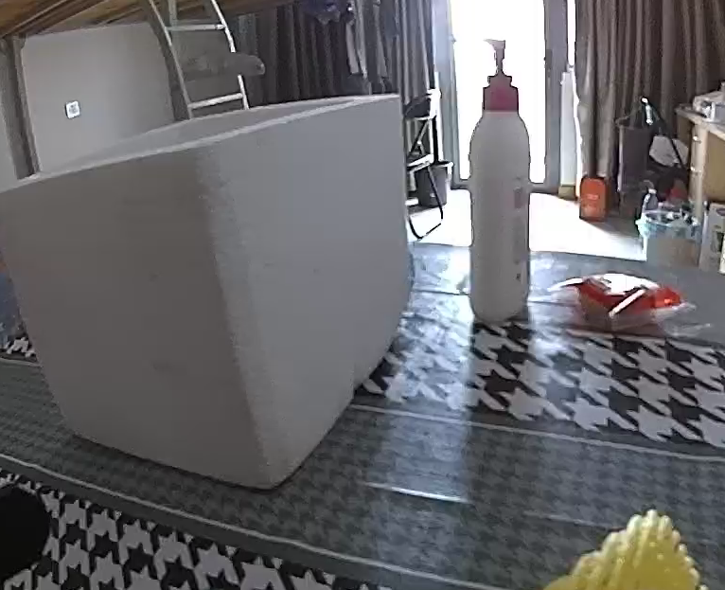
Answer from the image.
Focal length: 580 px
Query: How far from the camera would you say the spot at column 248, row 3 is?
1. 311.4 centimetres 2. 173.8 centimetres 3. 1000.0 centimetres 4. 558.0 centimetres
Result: 1.
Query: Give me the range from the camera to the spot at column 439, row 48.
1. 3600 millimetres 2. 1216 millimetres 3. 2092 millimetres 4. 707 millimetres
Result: 1.
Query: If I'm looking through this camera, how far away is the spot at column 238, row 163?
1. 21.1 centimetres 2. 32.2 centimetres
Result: 1.
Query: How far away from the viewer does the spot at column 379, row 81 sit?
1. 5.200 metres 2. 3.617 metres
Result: 2.
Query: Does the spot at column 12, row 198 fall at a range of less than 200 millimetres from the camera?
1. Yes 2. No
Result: 2.
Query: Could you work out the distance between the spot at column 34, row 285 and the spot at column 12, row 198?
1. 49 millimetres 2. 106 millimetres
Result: 1.
